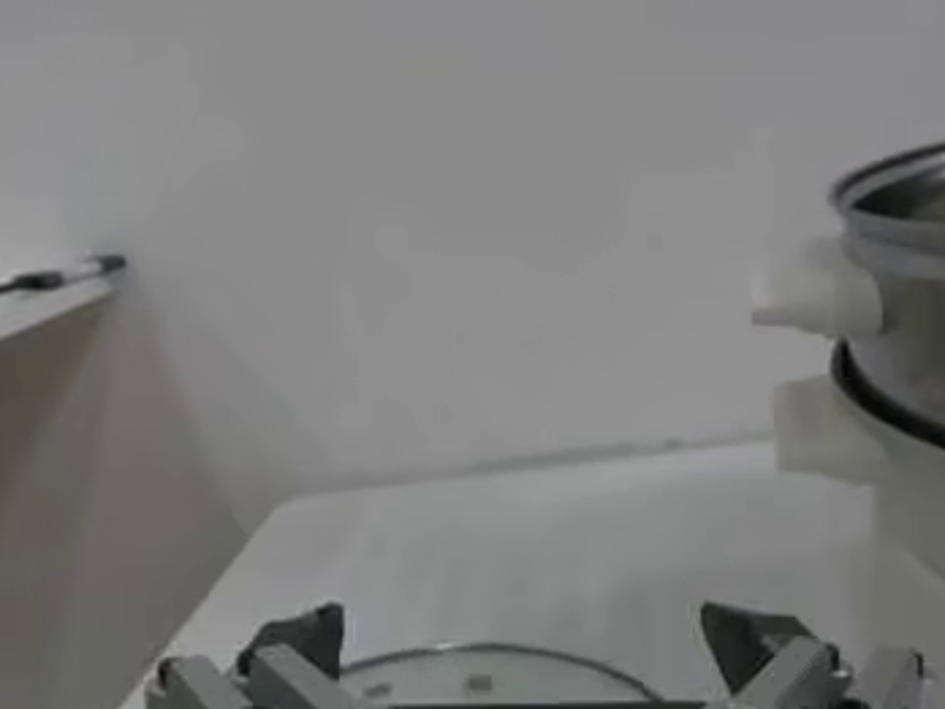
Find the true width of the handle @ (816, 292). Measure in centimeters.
~4.5 centimetres
